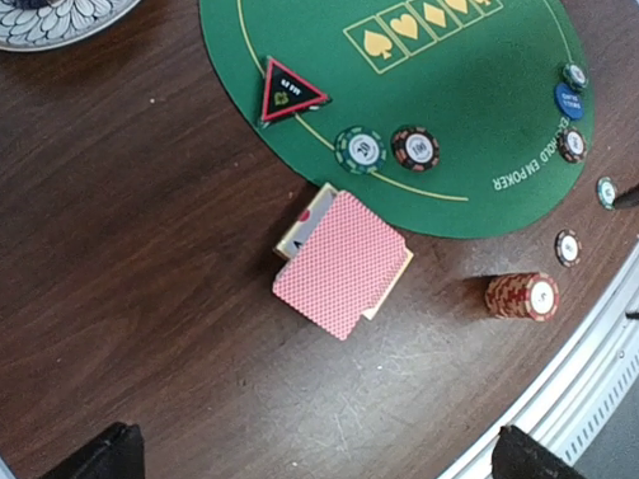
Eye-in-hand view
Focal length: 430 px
Q: i need the depth for point (x=423, y=314)
A: The estimated depth of point (x=423, y=314) from the camera is 0.36m.
Q: Point (x=455, y=125) — depth?
A: The image puts point (x=455, y=125) at a depth of 0.39m.
Q: ok so the green mat at (x=452, y=69) and the black-red triangular marker at (x=290, y=89), which one is further away from the camera in this shot
A: Measured from the camera, the farther of the green mat at (x=452, y=69) and the black-red triangular marker at (x=290, y=89) is the green mat.
Q: How far does point (x=106, y=154) lie from the point of view of this shot?
A: Point (x=106, y=154) sits 0.31m from the camera.
Q: Tell me: the bare desk at (x=85, y=247) or the green chip at (x=362, y=148), which is nearer the camera?
A: Between the bare desk at (x=85, y=247) and the green chip at (x=362, y=148), the one more in the foreground is the bare desk.
Q: is the camera less than 0.19m away from the blue button at (x=567, y=101)
A: No
Q: Estimate depth: the red chip at (x=414, y=148).
A: The range from the camera to the red chip at (x=414, y=148) is 0.36m.
